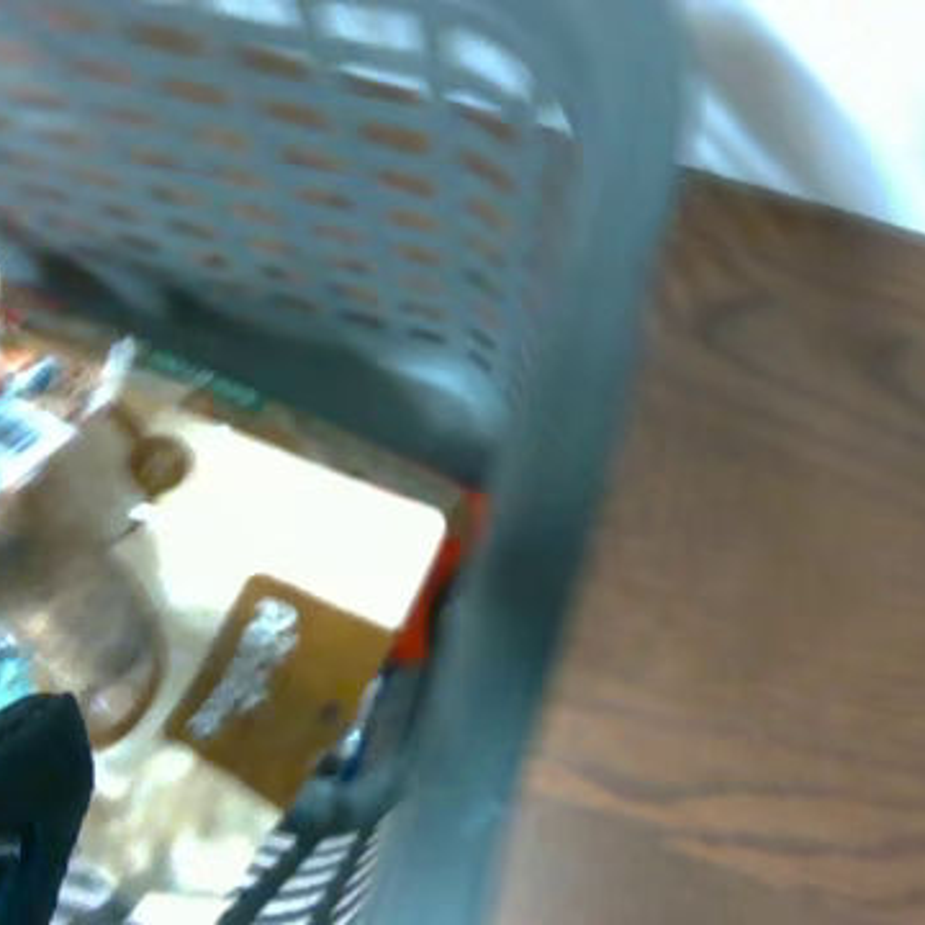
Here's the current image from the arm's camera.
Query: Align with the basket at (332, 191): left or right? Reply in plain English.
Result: Pretty sure it's left.
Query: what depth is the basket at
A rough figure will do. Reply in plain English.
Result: Somewhere near 31 cm.
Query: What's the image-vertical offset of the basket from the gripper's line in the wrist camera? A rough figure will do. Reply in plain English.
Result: A correction of 3 cm up.
